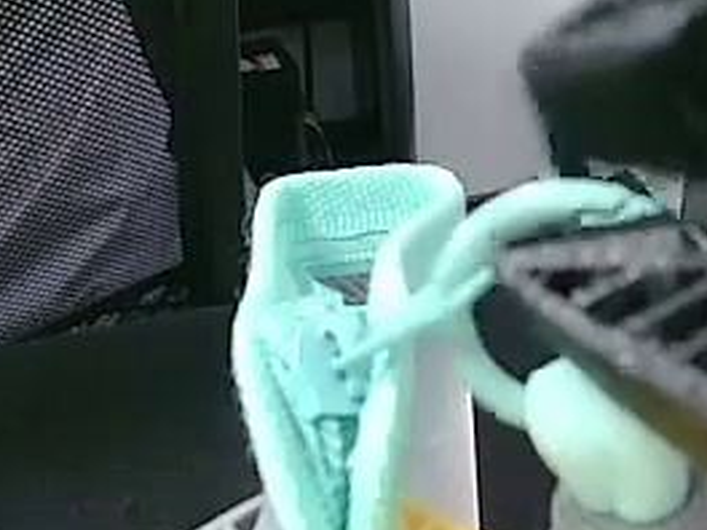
From the viewpoint of this photo, the spot at pixel 702,309 is 9.1 cm away.
As the crow flies, the spot at pixel 194,405 to the spot at pixel 536,515 is 13.3 cm.
In the real scene, the spot at pixel 702,309 and the spot at pixel 686,386 are separated by 0.7 cm, point to point.
Of the spot at pixel 119,341 and the spot at pixel 686,386, the one in front from the camera's view is the spot at pixel 686,386.
Looking at the spot at pixel 22,41 and the spot at pixel 194,405, the one further back is the spot at pixel 22,41.
The photo places the spot at pixel 536,515 at a depth of 39.7 cm.
Looking through the camera, the spot at pixel 435,6 is about 154.5 cm away.
